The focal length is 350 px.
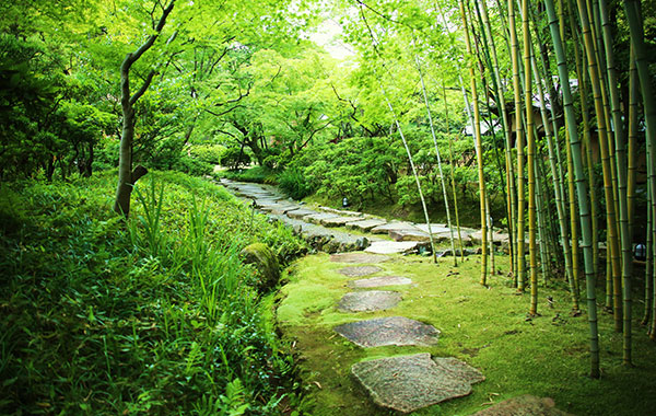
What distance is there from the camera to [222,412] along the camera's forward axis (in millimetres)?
1371

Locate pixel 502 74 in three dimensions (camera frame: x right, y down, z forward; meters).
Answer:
(1.49, -1.14, 2.96)

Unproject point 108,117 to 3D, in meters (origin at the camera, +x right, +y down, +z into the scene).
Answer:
(-3.65, -1.50, 5.75)

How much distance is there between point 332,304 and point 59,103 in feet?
16.5

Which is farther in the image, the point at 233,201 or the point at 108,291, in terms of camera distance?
the point at 233,201

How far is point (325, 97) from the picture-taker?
9.20 meters

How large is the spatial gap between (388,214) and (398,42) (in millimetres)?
4701

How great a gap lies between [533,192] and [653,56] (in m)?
0.80

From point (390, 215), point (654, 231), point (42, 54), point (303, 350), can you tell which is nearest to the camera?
point (654, 231)

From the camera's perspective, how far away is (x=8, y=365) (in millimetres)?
1251

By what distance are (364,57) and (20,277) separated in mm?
3131

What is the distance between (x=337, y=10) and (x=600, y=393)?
5245 mm

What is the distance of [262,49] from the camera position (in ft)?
34.5

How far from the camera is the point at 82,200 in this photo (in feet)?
10.5

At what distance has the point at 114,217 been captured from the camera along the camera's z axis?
2.86 m

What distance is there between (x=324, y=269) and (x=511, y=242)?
6.14 ft

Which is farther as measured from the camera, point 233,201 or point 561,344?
point 233,201

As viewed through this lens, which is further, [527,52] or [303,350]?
[303,350]

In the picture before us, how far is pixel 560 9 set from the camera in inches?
73.1

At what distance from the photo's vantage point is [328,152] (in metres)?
9.27

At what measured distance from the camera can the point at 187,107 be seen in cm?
666

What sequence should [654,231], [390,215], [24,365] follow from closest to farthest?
[24,365] < [654,231] < [390,215]

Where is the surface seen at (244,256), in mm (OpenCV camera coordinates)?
(-833, 485, 3443)
